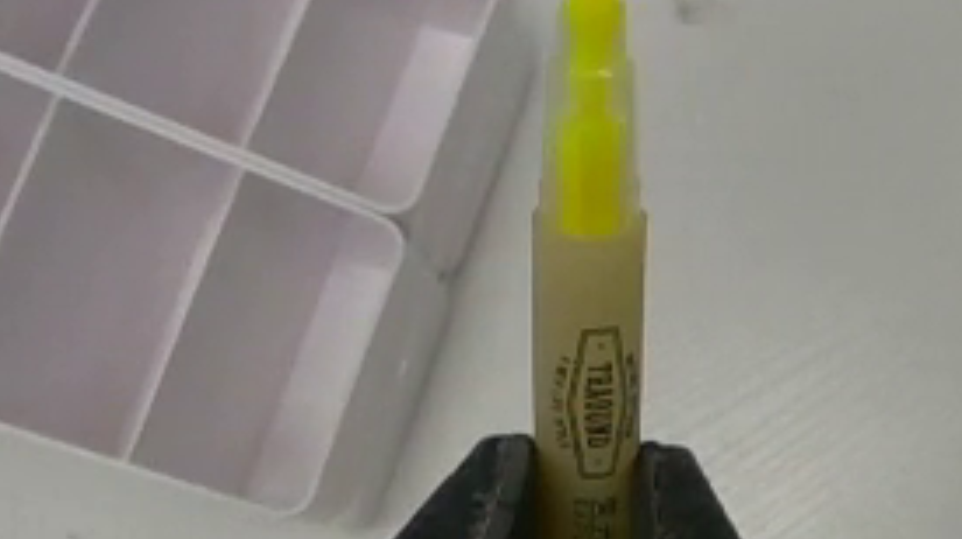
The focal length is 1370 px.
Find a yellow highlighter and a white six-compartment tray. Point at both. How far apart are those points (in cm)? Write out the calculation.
Yellow highlighter: pixel (589, 274), depth ~ 12.8 cm
White six-compartment tray: pixel (64, 274), depth ~ 41.7 cm
Offset in the image plane ~ 17.1 cm
Depth offset = 41.7 - 12.8 = 28.9 cm
Total distance = sqrt(offset in the image plane**2 + depth offset**2) = sqrt(17.1**2 + 28.9**2) = 33.6 cm
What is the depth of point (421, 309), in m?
0.451
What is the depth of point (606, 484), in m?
0.137
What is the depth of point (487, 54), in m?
0.443
